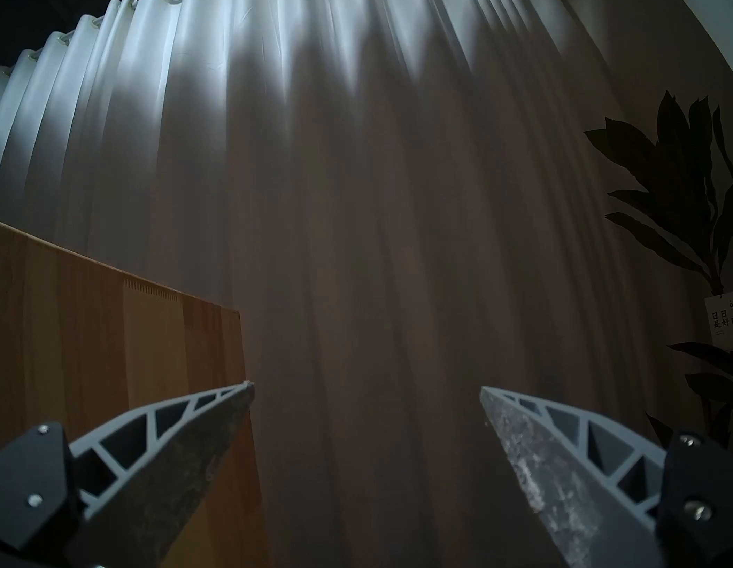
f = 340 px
Estimate the distance that separates pixel (429,303) and pixel (49,197). I need it in cm.
Answer: 126.6
what depth is pixel (186,19) at
I need it in cm.
Answer: 112.8
Camera-to-pixel (49,197) range (cm)?
Answer: 95.8
